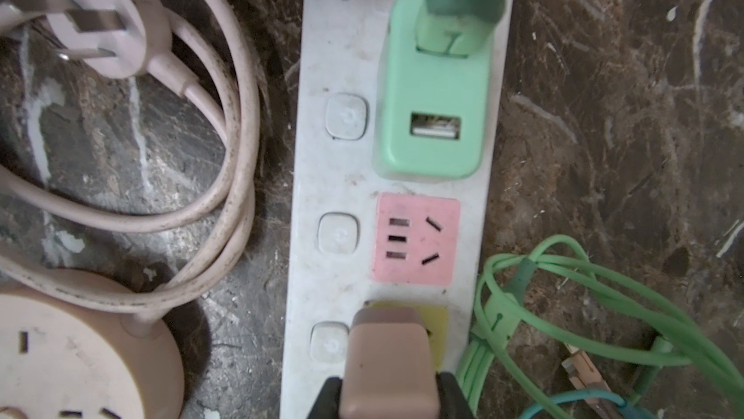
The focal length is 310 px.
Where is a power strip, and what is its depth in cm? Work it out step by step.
Pixel: (345, 256)
Edge pixels: (293, 201), (484, 213)
Size in pixels = √((484 − 293)² + (213 − 201)²) = 191 px
Real size ≈ 7.6 cm
Distance from the camera = focal length × real size ÷ size in pixels = 310 × 7.6 ÷ 191 = 12.3 cm
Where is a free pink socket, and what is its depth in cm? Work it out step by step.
Pixel: (416, 229)
Edge pixels: (412, 283), (420, 195)
Size in pixels = √((420 − 412)² + (283 − 195)²) = 88 px
Real size ≈ 3.4 cm
Distance from the camera = focal length × real size ÷ size in pixels = 310 × 3.4 ÷ 88 = 12.0 cm
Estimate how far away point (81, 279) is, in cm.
12.9
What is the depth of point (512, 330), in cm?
13.0
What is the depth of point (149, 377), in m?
0.129
